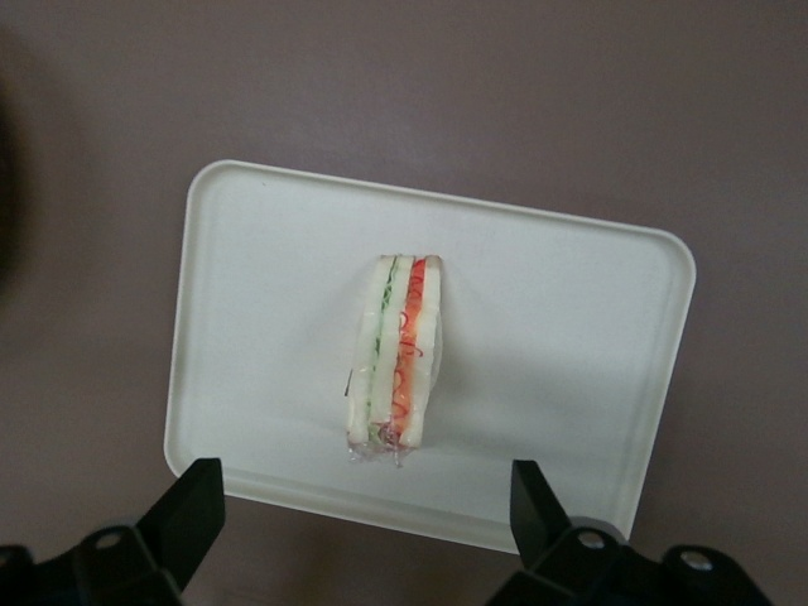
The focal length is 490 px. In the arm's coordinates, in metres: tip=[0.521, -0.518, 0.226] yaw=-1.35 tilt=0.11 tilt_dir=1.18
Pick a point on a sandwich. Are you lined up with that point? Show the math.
Sandwich: pixel (395, 356)
Where the gripper would land: (406, 370)
Error right in the picture: about -0.007 m
Error up in the picture: about 0.008 m
Picture right, in the arm's axes = (cos(yaw), sin(yaw)) = (cos(-1.35), sin(-1.35)) = (0.219, -0.976)
Picture up, in the arm's axes = (-sin(yaw), cos(yaw)) = (0.976, 0.219)
Move = error right * picture right + error up * picture up = -0.007 * (0.219, -0.976) + 0.008 * (0.976, 0.219) = (0.006, 0.009) m
New position = tip + move = (0.521, -0.518) + (0.006, 0.009) = (0.527, -0.509) m
Distance to move = sqrt(0.006^2 + 0.009^2) = 0.011 m
Lined up (within 0.02 m)? 0.011 < 0.02, so yes
